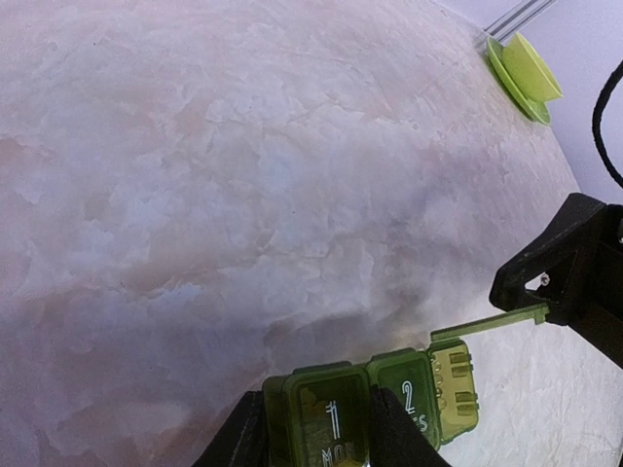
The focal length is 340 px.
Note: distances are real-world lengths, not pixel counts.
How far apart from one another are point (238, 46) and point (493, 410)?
23.9 cm

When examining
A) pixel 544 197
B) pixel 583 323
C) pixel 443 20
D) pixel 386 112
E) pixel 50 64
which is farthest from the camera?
pixel 443 20

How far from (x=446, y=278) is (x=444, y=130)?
0.115 meters

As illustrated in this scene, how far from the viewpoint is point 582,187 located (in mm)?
490

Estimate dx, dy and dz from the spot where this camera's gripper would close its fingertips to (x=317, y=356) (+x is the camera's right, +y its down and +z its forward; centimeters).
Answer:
(0.1, -0.7, 2.5)

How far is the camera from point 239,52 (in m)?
0.153

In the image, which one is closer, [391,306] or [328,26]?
[391,306]

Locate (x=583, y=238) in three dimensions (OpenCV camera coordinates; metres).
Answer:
(0.112, 0.002, 0.111)

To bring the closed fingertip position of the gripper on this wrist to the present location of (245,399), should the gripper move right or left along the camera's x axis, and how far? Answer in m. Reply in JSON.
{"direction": "left", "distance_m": 0.019}

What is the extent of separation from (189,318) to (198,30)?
13.7 centimetres

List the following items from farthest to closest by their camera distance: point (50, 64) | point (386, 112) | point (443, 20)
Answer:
point (443, 20)
point (386, 112)
point (50, 64)

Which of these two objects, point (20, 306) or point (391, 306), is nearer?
point (20, 306)

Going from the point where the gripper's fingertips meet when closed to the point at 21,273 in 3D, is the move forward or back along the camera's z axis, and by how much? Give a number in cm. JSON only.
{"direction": "back", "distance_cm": 1.7}

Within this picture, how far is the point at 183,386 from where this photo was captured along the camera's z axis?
9.3cm

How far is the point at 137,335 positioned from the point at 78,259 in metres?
0.030

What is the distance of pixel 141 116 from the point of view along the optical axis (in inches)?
4.54

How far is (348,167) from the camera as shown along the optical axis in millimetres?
161

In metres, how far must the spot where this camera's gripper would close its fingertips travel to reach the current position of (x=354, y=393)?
0.012

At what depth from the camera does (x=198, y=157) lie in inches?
4.83

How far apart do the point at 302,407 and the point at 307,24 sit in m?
0.209

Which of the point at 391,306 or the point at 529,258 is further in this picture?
the point at 391,306

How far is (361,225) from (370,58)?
0.132 metres

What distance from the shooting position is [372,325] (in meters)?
0.136

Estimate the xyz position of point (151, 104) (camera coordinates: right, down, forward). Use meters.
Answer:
(-0.064, -0.051, 0.119)

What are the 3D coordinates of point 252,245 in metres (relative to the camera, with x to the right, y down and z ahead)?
(-0.021, 0.004, 0.122)

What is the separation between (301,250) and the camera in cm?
13.2

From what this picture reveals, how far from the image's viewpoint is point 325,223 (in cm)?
14.2
